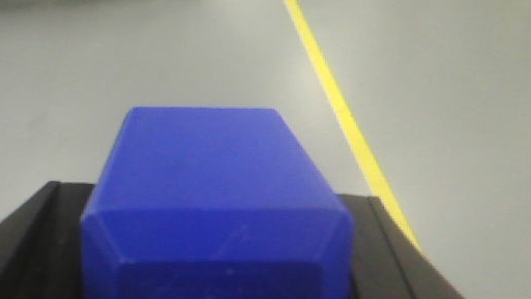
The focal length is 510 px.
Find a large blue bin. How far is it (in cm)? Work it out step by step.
Location: (216, 232)
Endpoints: (82, 247), (351, 247)
Apparent span = 351 - 82 = 269 px
Actual span: about 4.6 cm
Depth = focal length * actual span / apparent span = 510 * 4.6 / 269 = 8.7 cm
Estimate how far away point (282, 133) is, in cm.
12.0
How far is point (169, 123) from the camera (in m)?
0.127
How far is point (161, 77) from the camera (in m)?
1.986
